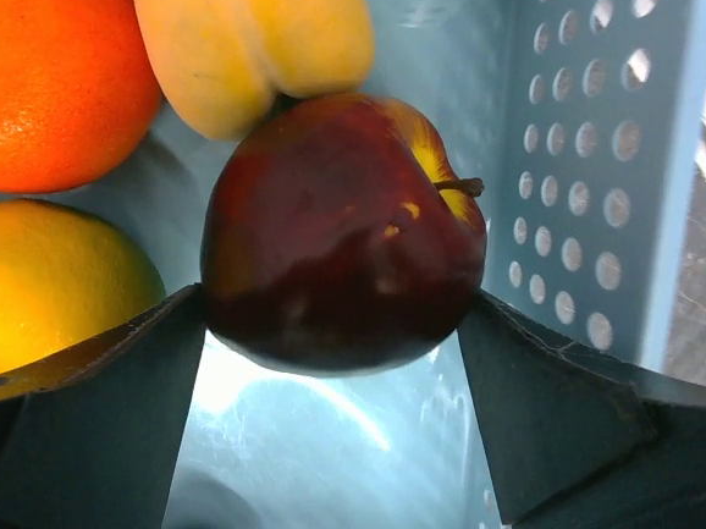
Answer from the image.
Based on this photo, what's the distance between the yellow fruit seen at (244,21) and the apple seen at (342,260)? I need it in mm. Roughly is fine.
60 mm

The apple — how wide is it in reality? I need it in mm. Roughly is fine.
71 mm

